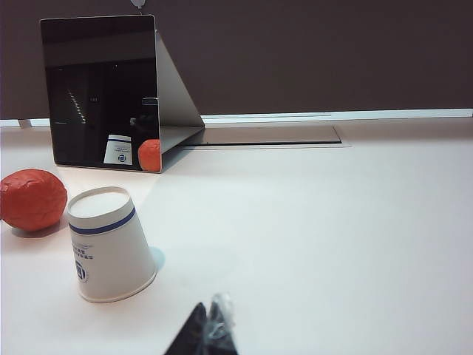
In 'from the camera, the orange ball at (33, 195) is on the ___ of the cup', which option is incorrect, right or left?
right
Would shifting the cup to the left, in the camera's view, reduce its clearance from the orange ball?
yes
